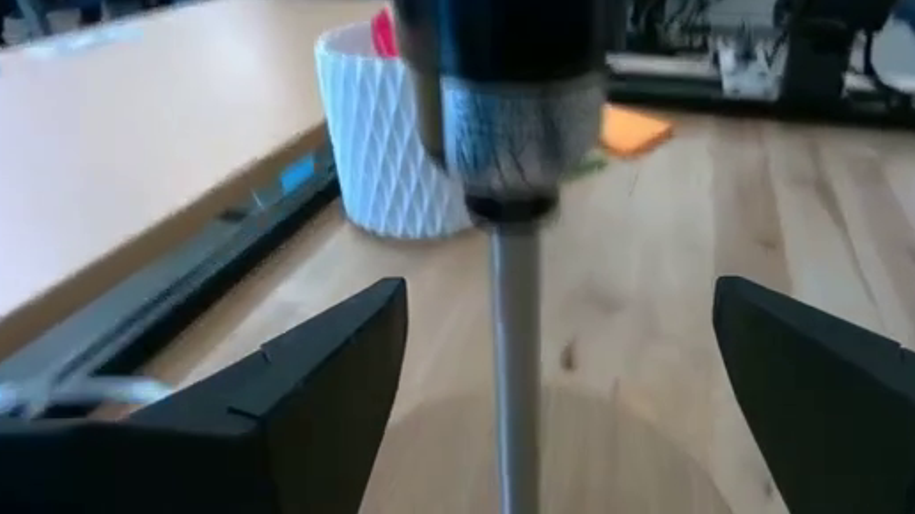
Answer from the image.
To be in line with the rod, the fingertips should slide 11 mm left.
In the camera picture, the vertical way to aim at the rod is down.
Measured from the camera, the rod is 128 mm away.
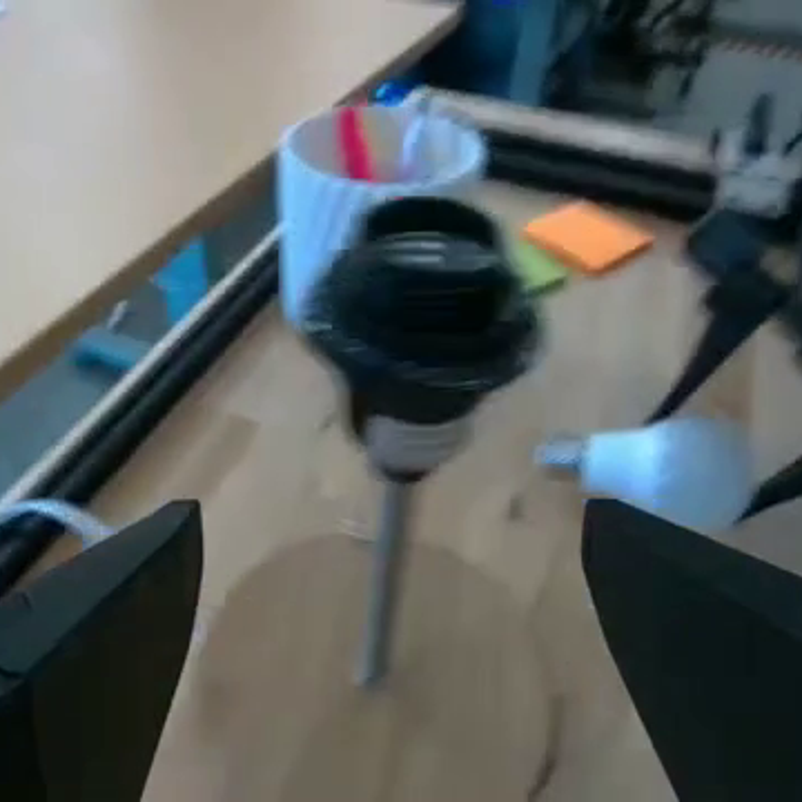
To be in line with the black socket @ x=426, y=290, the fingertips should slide 7 mm right.
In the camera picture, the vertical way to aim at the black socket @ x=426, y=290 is up.
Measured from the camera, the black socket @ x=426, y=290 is 141 mm away.
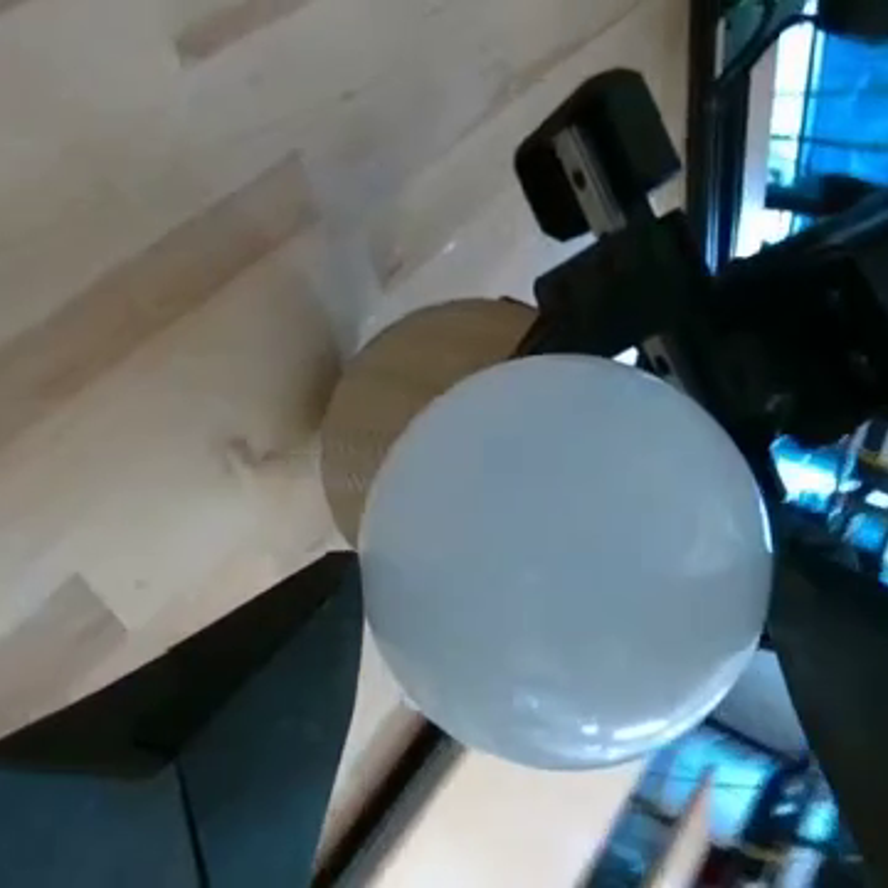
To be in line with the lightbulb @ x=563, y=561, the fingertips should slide 2 mm left.
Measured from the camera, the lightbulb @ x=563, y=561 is 100 mm away.
